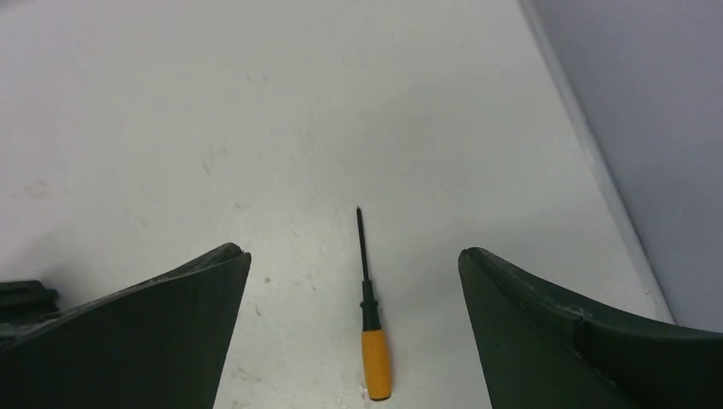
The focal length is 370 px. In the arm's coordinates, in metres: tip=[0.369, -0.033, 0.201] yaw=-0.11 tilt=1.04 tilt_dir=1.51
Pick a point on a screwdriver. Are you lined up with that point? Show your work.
Screwdriver: at (375, 349)
Where the gripper would land if lowered vertically: (370, 259)
Gap right in the picture ≈ 0.004 m
Gap up in the picture ≈ -0.074 m
Picture right, in the arm's axes = (cos(yaw), sin(yaw)) = (cos(-0.11), sin(-0.11)) = (0.994, -0.110)
Picture up, in the arm's axes = (-sin(yaw), cos(yaw)) = (0.110, 0.994)
Move = gap right × picture right + gap up × picture up = 0.004 × (0.994, -0.110) + (-0.074) × (0.110, 0.994) = (-0.004, -0.074) m
Goal = tip + move = (0.369, -0.033) + (-0.004, -0.074) = (0.365, -0.107) m
Distance to move = √((-0.004)² + (-0.074)²) = 0.074 m
Lined up (within 0.02 m)? 0.074 ≥ 0.02, so no
